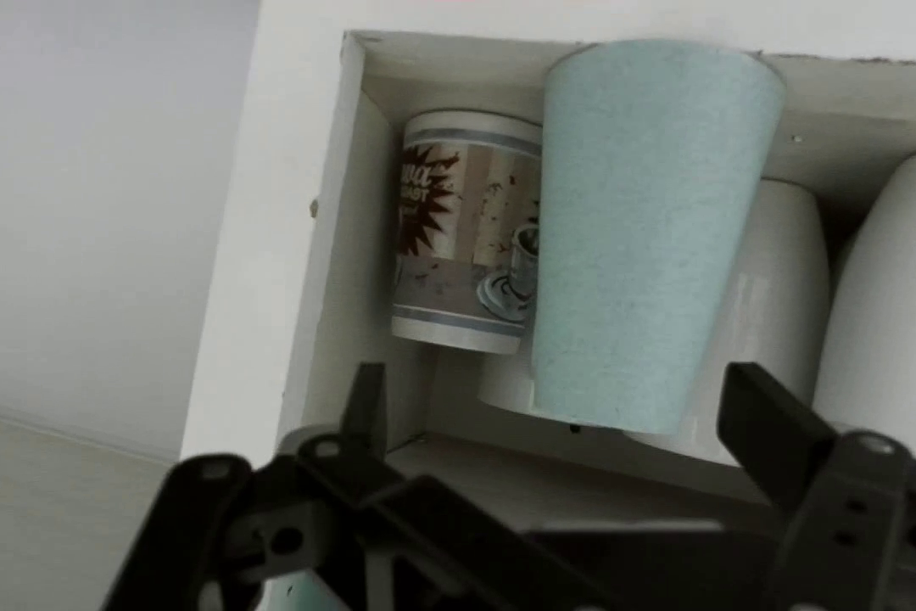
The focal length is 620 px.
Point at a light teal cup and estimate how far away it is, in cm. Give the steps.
Position in the image: (661, 107)
Edge pixels: (619, 428), (672, 41)
Apparent size = √((672 - 619)² + (428 - 41)²) = 391 px
True size ≈ 13.2 cm
Distance = focal length · true size / apparent size = 620 · 13.2 / 391 = 20.9 cm
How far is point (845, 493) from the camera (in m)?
0.094
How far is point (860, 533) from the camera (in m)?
0.085
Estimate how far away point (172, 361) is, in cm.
59.9
